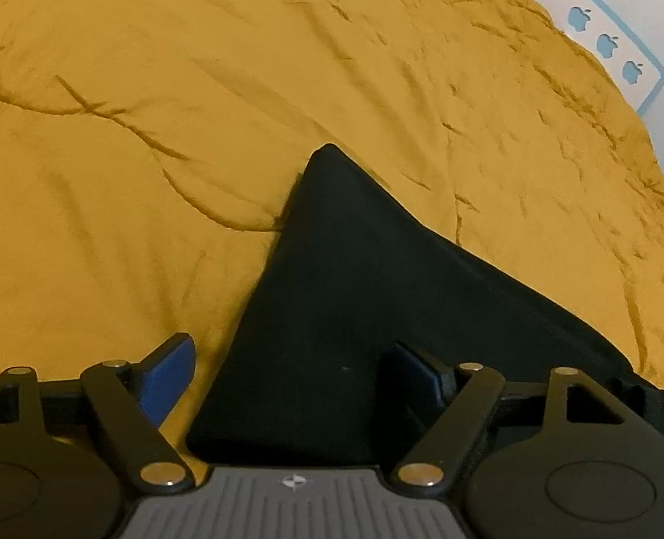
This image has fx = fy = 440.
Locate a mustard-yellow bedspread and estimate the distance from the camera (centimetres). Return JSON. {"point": [115, 86], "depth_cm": 19}
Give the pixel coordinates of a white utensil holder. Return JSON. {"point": null}
